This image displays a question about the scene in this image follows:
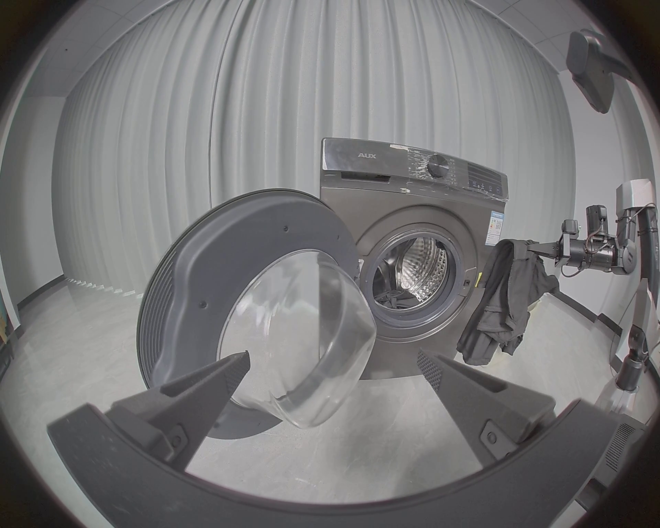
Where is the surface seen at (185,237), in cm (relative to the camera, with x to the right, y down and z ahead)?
(-13.7, -2.5, 14.0)

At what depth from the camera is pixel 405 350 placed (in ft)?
1.957

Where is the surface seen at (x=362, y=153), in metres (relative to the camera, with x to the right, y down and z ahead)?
(0.079, -0.265, 0.382)

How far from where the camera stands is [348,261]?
38.3 centimetres

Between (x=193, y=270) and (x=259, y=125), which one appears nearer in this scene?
(x=193, y=270)

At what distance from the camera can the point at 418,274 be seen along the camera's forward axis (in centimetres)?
80.3

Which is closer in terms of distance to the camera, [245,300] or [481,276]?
[245,300]

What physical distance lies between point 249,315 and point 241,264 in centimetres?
6.0

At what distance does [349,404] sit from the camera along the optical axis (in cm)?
56.1

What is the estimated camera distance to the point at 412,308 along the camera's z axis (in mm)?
618

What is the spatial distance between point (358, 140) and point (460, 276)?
509mm

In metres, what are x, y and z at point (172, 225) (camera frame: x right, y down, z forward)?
(-0.992, -0.239, 0.885)

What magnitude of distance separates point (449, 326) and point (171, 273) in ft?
2.502

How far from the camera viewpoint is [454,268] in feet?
1.632

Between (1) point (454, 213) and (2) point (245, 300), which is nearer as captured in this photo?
(2) point (245, 300)

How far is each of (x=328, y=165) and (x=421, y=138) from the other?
80.1 cm

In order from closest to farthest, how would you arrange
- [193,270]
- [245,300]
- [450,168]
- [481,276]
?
[193,270] → [245,300] → [450,168] → [481,276]

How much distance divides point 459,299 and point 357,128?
2.982ft

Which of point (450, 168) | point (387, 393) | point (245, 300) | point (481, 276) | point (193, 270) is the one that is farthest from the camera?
point (387, 393)

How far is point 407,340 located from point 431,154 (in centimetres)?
59.4

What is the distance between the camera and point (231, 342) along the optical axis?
17.7 centimetres

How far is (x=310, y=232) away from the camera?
260 mm

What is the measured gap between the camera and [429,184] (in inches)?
15.73
